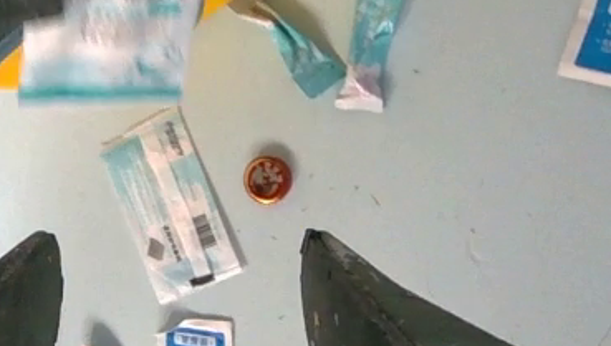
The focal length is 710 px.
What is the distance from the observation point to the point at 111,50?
0.227 meters

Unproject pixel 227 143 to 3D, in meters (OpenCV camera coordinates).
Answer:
(-0.045, -0.017, 0.403)

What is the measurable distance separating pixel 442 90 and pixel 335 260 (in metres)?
0.254

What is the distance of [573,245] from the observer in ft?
1.152

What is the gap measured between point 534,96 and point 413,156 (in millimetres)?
62

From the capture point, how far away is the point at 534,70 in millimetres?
351

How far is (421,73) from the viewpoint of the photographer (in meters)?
0.368

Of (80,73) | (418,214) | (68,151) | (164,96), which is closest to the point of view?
(80,73)

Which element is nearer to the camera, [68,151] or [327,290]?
[327,290]

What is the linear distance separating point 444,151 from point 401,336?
28.1 cm

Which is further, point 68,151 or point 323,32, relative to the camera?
point 68,151

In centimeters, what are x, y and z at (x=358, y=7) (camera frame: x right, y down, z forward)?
(2.5, -8.4, 36.8)

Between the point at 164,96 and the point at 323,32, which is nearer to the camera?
the point at 164,96

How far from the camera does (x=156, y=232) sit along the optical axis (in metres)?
0.419

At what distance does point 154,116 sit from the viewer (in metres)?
0.417

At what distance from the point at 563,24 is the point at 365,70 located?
0.298 feet

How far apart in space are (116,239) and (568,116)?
0.258m

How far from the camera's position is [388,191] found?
37.7 cm

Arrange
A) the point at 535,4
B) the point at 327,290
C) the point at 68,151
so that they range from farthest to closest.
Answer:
the point at 68,151 > the point at 535,4 > the point at 327,290

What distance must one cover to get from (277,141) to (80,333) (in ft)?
0.604

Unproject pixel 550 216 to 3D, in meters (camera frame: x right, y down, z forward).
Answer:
(0.111, 0.020, 0.354)

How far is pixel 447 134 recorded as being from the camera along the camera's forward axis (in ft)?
1.198

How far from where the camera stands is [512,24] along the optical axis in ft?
1.159
